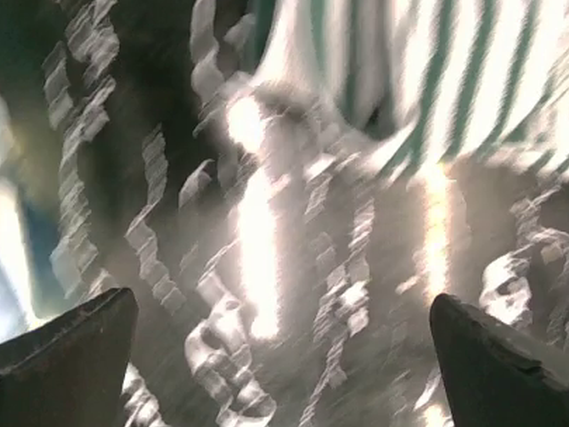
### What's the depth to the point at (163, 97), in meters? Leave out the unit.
0.232

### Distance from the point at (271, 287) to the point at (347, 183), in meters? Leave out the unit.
0.062

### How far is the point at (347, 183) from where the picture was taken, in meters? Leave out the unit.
0.264

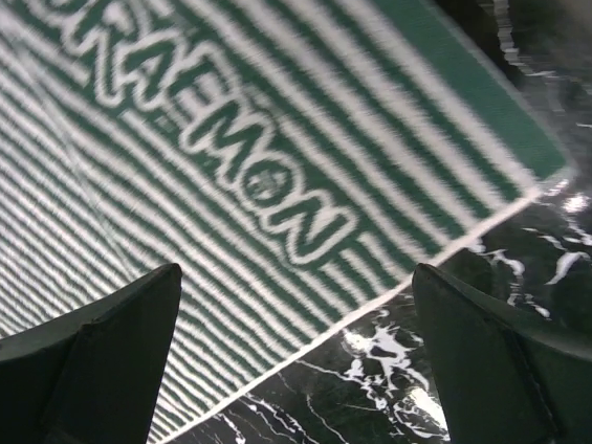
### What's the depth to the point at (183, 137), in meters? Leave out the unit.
0.241

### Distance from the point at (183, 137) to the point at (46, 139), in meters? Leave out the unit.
0.108

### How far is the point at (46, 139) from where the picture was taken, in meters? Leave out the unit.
0.276

